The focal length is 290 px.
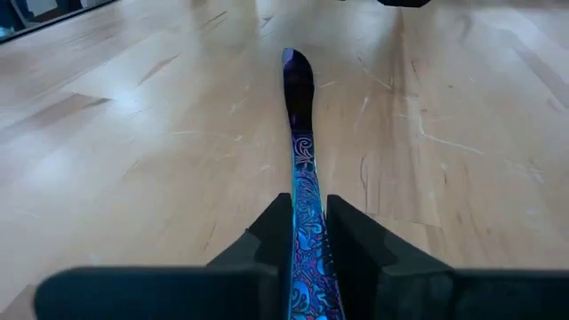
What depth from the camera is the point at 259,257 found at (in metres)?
0.063

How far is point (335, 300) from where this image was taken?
81 millimetres

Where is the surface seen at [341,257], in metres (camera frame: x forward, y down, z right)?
(0.082, 0.028, 0.017)

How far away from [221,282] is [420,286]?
32 millimetres

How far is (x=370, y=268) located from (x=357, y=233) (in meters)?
0.012

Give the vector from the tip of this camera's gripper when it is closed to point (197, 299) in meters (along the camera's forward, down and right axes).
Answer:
(-0.074, -0.002, -0.021)

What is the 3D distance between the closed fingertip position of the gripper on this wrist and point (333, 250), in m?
0.022

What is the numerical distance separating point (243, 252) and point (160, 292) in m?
0.031

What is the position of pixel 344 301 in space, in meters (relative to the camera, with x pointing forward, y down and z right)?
(0.080, 0.040, 0.017)

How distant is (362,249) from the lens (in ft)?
0.224

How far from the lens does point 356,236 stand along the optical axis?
7.3 cm

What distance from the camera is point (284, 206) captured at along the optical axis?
0.304 feet

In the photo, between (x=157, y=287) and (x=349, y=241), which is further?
(x=349, y=241)

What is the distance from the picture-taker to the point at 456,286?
1.47 inches

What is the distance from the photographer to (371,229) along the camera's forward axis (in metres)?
0.076

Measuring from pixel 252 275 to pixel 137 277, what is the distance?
0.54 inches

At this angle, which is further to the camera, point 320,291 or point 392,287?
point 320,291

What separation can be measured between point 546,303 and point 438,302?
1.2 cm

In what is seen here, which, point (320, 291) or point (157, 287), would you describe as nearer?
point (157, 287)

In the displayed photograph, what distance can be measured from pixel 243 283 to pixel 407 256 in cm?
4.4

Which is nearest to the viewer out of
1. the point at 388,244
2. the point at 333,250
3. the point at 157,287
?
the point at 157,287

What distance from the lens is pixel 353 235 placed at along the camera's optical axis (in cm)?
7.5

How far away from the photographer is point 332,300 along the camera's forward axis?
0.080 m

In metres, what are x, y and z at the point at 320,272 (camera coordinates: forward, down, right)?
(0.086, 0.033, 0.011)

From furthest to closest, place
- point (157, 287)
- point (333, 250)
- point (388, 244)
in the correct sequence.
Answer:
point (333, 250)
point (388, 244)
point (157, 287)
